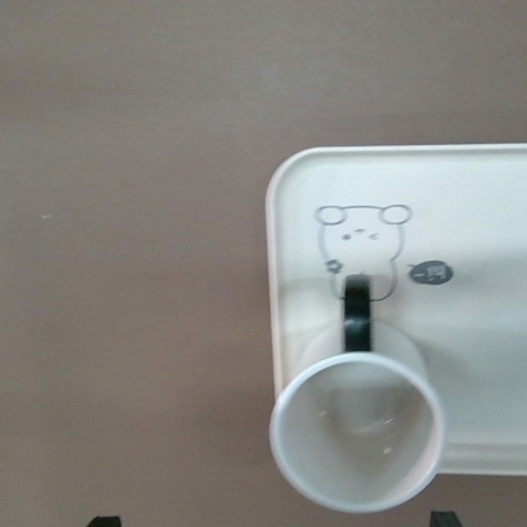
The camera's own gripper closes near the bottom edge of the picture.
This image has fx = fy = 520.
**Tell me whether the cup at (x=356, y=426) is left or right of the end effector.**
right

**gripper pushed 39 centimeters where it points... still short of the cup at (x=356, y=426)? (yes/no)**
no

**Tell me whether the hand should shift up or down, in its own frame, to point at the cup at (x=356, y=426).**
down

